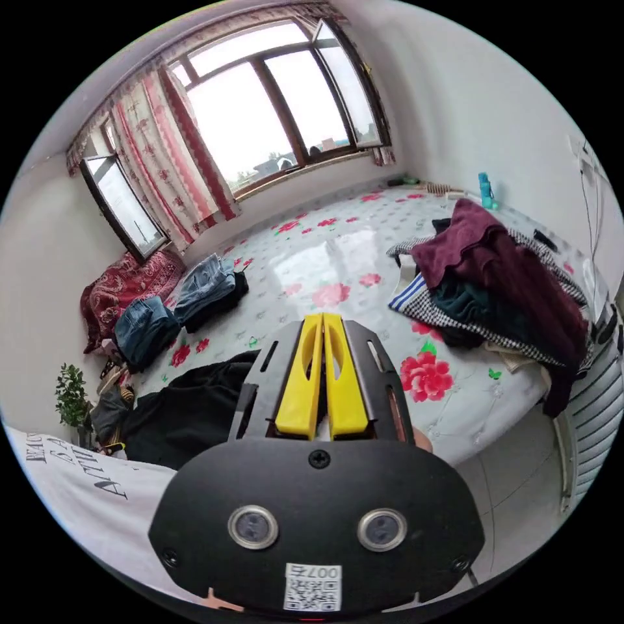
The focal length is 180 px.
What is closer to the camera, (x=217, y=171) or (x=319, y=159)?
(x=217, y=171)

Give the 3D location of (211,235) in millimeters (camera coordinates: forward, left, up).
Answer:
(1699, 1107, 903)

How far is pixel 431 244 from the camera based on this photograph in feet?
1.831

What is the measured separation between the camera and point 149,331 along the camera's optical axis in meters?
0.744

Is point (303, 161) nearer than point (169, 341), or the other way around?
point (169, 341)

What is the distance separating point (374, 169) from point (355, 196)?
0.445 metres

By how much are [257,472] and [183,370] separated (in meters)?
0.880

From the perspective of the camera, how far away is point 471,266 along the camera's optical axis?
36.3 centimetres

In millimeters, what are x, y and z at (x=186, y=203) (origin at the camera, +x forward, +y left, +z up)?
(1356, 1263, 1147)

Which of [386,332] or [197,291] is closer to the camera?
[386,332]

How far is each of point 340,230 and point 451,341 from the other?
3.059ft

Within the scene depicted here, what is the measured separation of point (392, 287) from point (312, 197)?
1.560 m

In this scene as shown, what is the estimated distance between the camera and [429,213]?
2.966 feet

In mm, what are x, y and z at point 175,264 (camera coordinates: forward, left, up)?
(1711, 1587, 626)

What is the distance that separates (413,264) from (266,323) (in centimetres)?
58.8

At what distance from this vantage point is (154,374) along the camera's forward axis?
2.473 ft

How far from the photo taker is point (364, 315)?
1.876ft

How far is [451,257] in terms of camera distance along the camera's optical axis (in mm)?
439

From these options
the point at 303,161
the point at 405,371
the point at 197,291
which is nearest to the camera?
the point at 405,371

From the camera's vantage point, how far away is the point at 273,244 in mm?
1262

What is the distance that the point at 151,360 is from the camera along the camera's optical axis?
826mm

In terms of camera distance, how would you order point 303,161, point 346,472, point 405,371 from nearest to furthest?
point 346,472 < point 405,371 < point 303,161

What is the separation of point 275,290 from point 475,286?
0.771 metres
